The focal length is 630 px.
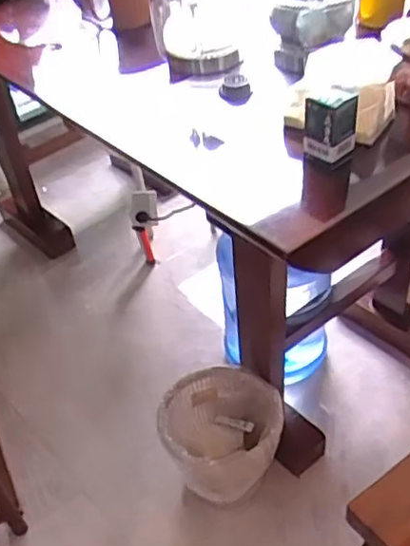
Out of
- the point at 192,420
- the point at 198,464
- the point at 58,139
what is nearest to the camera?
the point at 198,464

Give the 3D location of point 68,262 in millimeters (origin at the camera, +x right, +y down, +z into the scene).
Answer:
(-381, -21, 1793)

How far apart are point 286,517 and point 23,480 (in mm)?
580

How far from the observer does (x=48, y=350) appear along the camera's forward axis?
160.6cm

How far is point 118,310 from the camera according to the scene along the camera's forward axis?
1.702 meters

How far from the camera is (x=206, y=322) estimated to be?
1647 millimetres

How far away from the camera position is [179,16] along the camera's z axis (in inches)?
42.90

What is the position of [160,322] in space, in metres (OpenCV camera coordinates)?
(-0.116, 0.134, 1.647)

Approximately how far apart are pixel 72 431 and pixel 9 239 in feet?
2.029

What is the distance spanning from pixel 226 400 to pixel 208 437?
10.2 cm

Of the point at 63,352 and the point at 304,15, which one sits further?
the point at 63,352

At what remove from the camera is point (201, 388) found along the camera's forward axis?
127.6 centimetres

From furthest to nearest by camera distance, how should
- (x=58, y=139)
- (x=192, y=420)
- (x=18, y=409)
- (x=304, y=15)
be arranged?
(x=58, y=139) > (x=18, y=409) > (x=192, y=420) > (x=304, y=15)

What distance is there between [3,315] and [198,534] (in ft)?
2.541

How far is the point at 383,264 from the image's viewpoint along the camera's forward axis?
4.468ft

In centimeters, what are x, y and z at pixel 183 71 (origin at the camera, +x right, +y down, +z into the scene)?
(-3.5, -31.7, 108.9)

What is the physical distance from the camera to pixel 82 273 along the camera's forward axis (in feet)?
5.883

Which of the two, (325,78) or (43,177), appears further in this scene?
(43,177)

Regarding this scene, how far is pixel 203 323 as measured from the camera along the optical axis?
64.61 inches

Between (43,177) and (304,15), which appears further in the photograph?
(43,177)

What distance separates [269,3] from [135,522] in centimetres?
176.3

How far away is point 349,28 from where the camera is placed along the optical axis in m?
1.044

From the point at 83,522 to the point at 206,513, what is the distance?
10.51 inches
